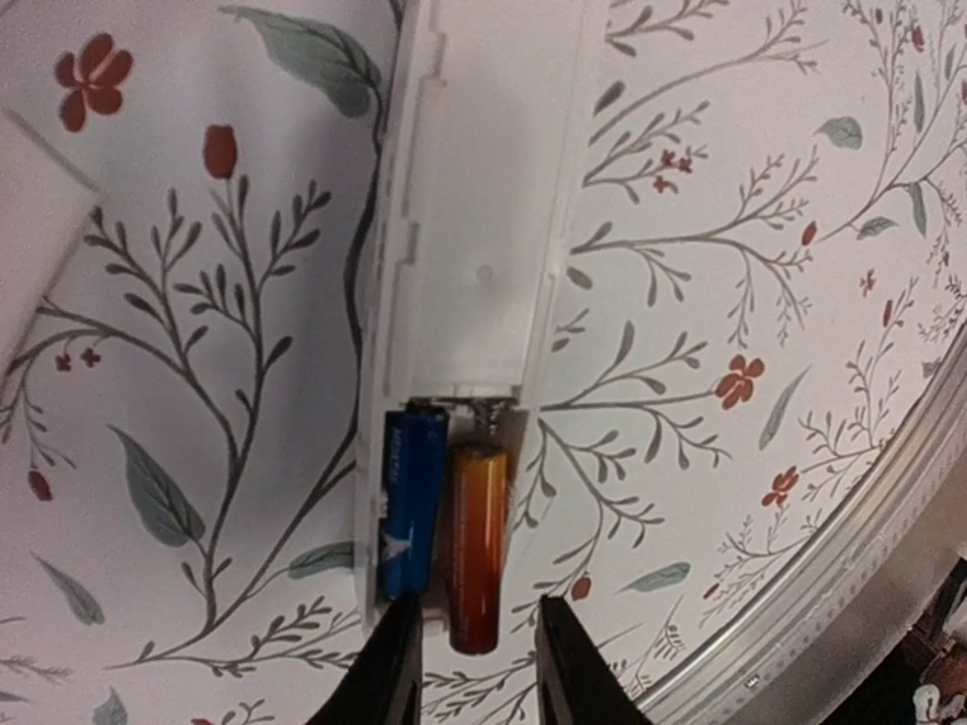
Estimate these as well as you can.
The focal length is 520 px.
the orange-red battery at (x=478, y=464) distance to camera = 8.6 centimeters
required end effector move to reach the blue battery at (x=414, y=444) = 1.1 centimeters left; 3.9 centimeters up; 0.6 centimeters forward
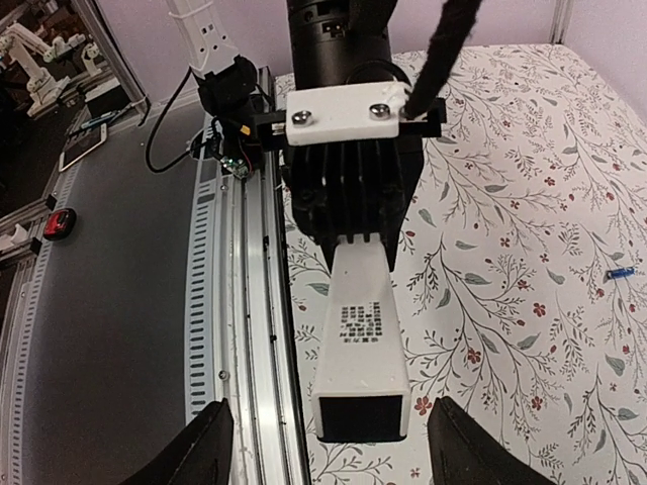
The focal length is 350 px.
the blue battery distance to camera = 32.1 centimeters
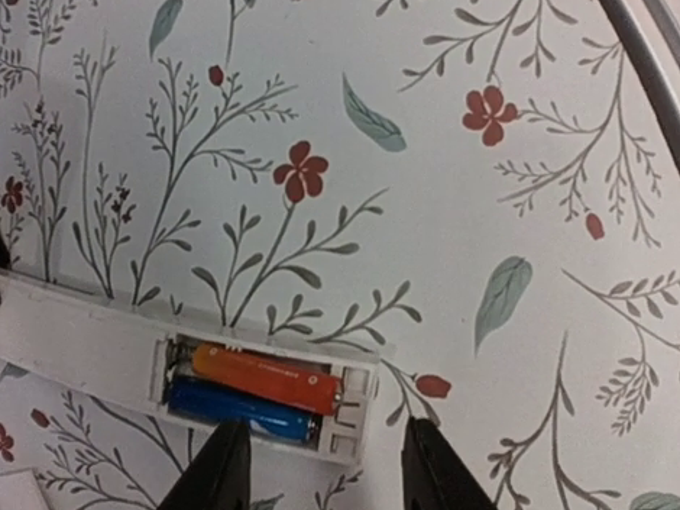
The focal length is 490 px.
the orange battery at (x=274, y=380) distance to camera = 12.4 centimeters
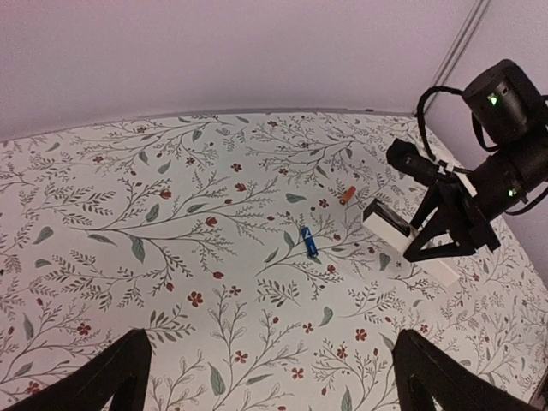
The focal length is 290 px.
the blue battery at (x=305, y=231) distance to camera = 38.3 centimeters
